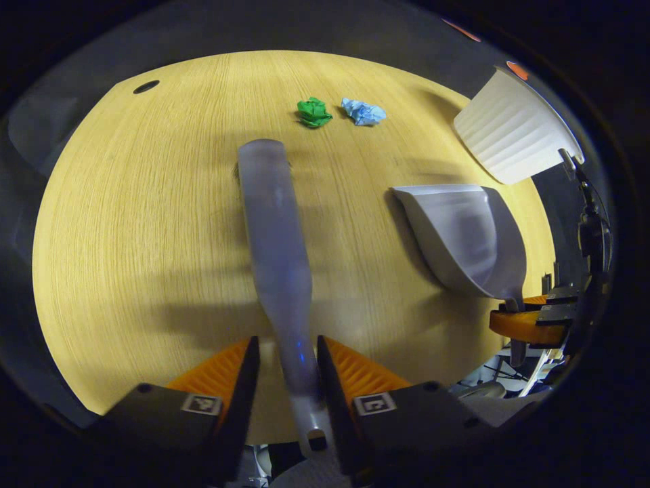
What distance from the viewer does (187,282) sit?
163mm

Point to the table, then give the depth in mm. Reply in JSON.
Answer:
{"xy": [126, 257], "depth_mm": 147}

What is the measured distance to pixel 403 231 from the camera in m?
0.232

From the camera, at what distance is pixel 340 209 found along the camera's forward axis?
0.218 m

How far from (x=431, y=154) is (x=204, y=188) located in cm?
31.7

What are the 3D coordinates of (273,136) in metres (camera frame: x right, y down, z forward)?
(-0.055, -0.141, 0.220)

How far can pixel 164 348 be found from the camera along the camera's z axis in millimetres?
140

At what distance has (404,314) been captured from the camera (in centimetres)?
21.3

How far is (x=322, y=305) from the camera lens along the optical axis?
19.2cm

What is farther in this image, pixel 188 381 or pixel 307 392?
pixel 307 392

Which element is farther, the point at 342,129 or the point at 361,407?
the point at 342,129

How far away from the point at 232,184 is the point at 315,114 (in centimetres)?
14.4

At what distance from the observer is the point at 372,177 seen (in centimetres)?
23.9

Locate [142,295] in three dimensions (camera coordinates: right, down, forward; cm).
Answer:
(-16.7, 5.4, 14.6)

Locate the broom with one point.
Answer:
[278, 257]

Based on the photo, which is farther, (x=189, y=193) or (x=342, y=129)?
(x=342, y=129)

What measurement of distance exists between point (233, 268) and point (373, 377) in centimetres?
14.7

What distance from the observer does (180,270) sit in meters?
0.163

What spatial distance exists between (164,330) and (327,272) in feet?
0.550
